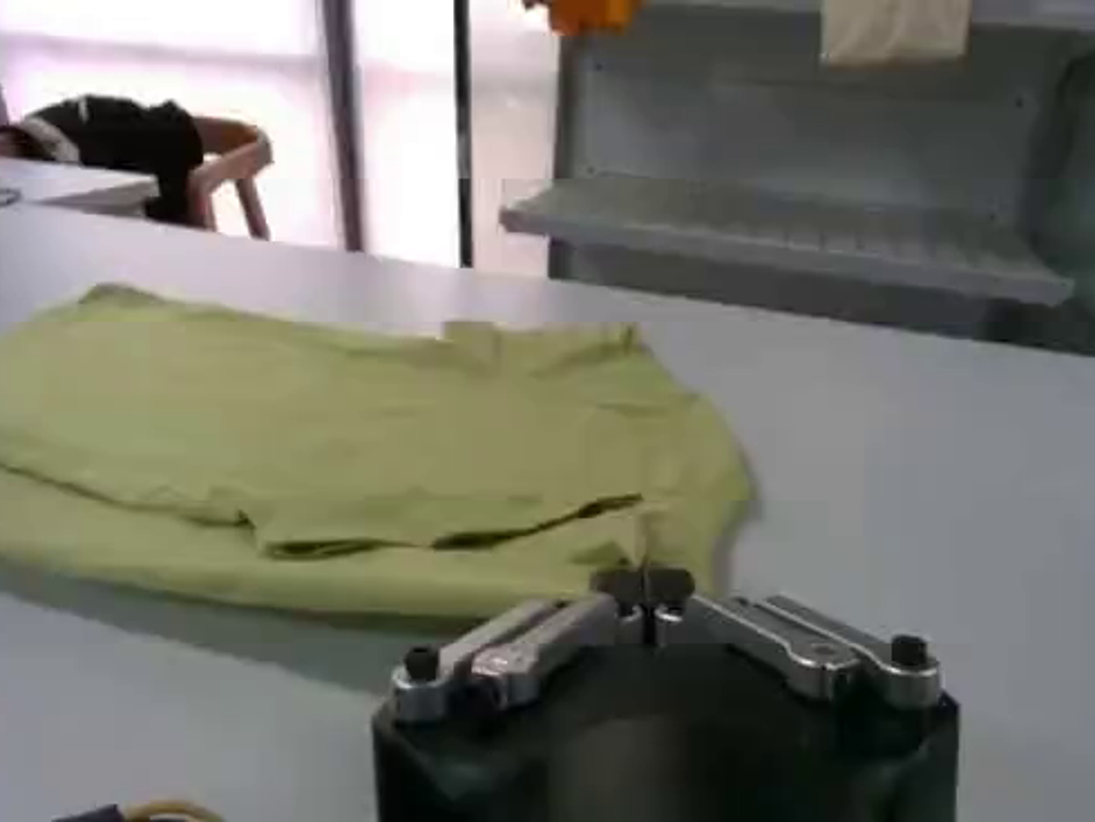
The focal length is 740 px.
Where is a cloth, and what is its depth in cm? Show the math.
Position in the image: (899, 39)
Opposite edges: (823, 33), (966, 33)
Span in the image = 966 - 823 = 143 px
Real span ≈ 18.7 cm
Distance = focal length * real span / span in the image = 740 * 18.7 / 143 = 96.8 cm
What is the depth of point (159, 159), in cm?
180.2
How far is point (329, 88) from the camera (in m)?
1.867
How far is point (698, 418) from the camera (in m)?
0.454
